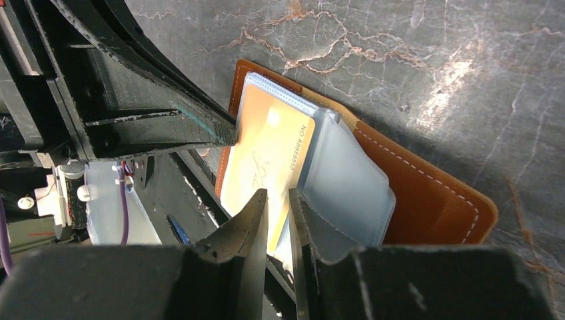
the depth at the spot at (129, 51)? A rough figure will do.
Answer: It's 0.15 m away.
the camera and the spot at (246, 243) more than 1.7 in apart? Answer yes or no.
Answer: Yes.
